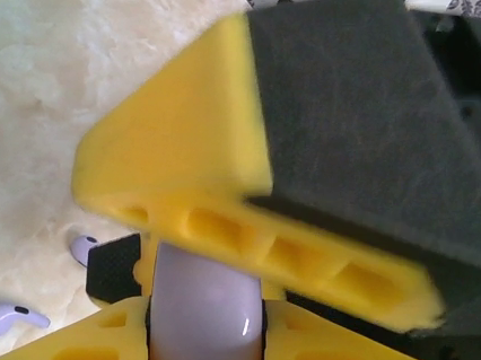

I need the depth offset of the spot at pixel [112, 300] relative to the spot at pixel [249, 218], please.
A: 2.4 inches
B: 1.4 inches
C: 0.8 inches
A
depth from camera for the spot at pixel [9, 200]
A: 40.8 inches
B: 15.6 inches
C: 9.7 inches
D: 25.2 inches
C
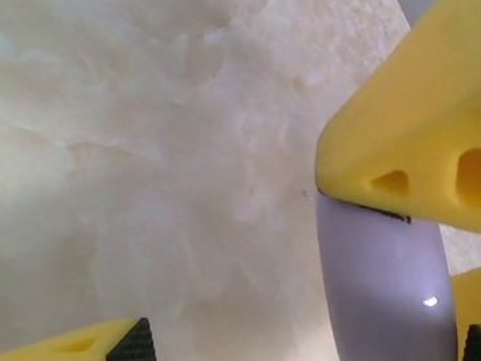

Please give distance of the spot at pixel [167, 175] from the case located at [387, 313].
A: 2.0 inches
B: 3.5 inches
B
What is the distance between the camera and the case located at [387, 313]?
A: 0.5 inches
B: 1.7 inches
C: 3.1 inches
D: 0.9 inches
C
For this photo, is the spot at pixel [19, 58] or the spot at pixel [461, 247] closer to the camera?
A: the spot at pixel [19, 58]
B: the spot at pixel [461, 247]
A
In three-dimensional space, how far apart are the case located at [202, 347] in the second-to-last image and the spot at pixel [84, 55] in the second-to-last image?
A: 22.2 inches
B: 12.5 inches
B
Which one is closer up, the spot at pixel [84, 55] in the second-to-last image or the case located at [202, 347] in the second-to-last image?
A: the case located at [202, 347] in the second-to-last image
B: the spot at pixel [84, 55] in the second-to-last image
A
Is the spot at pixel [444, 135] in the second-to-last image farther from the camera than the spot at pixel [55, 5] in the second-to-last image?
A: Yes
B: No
B
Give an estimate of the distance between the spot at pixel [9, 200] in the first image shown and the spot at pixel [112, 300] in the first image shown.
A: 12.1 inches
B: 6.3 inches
B
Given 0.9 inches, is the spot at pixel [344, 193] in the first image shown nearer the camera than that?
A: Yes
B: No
B
